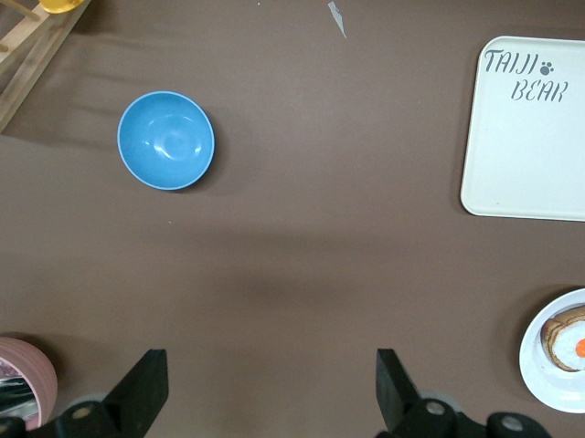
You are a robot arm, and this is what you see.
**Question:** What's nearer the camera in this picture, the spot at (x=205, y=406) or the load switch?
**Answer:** Not visible

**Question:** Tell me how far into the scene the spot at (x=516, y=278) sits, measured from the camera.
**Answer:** 583 millimetres

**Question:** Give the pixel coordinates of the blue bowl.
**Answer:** (x=165, y=140)

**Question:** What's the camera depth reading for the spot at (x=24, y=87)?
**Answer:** 507 millimetres

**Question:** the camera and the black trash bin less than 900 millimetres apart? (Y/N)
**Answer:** No black trash bin in this image

